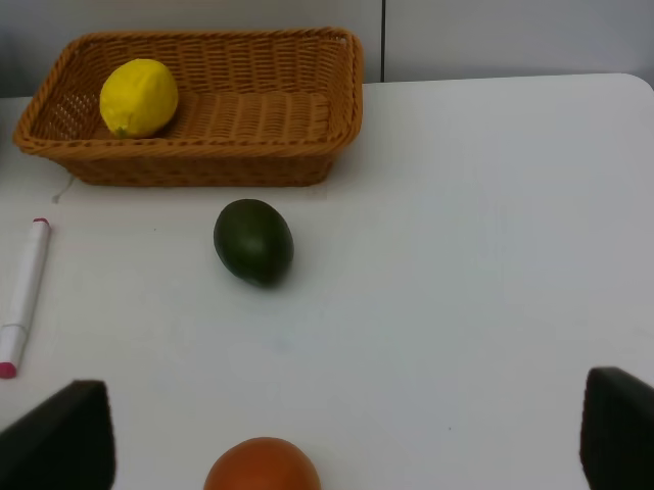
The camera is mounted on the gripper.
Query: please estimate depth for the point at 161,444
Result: 411 millimeters.
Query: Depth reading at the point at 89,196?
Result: 589 millimeters.
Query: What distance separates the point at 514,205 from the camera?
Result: 550 millimeters.
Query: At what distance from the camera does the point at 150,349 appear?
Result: 462 millimeters.
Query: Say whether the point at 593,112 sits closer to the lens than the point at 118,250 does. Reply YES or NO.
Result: NO.
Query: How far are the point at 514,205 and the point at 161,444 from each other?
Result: 353 millimeters.
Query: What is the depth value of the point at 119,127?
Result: 591 millimeters.
